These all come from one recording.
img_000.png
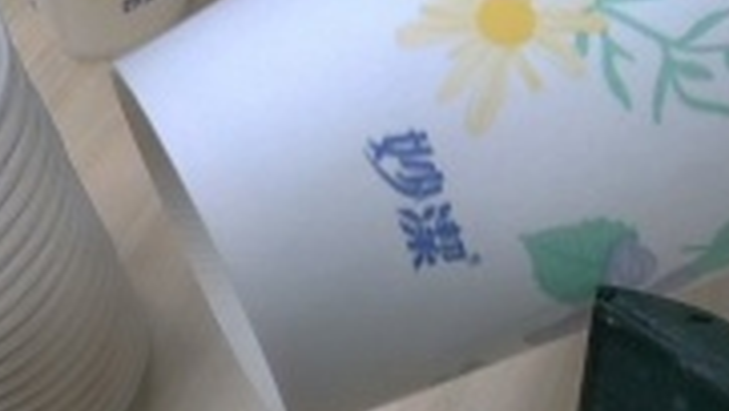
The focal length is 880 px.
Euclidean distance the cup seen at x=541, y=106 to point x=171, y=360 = 5.9 inches.
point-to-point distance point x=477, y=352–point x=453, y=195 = 0.9 inches.
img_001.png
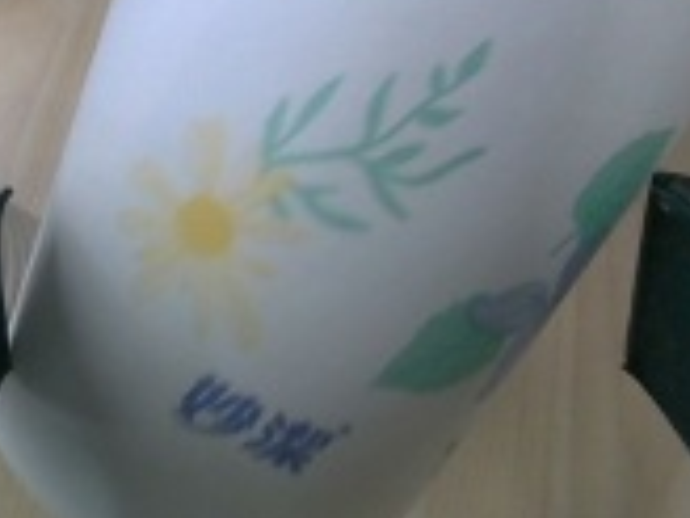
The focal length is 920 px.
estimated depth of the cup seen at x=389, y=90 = 2.8 inches.
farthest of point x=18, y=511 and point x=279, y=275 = Point x=18, y=511.
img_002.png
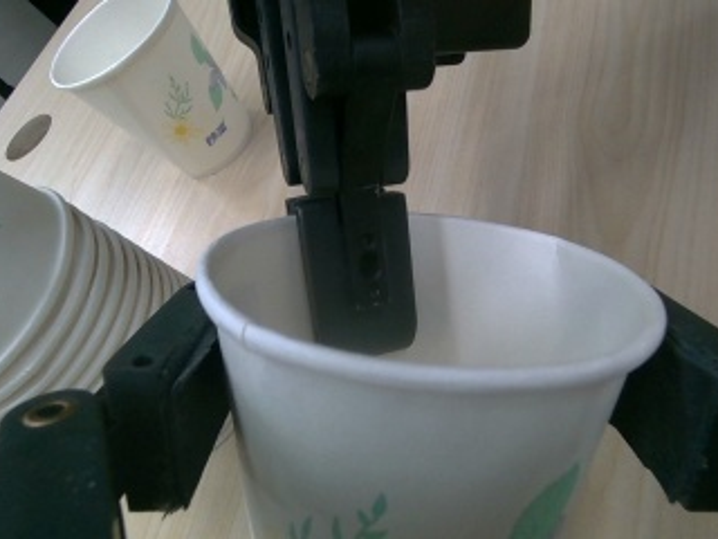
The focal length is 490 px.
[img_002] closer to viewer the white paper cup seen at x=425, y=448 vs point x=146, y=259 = The white paper cup seen at x=425, y=448.
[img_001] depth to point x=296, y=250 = 3.2 inches.
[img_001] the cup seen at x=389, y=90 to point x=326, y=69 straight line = 0.2 inches.
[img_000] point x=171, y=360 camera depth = 8.7 inches.
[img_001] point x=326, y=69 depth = 2.8 inches.
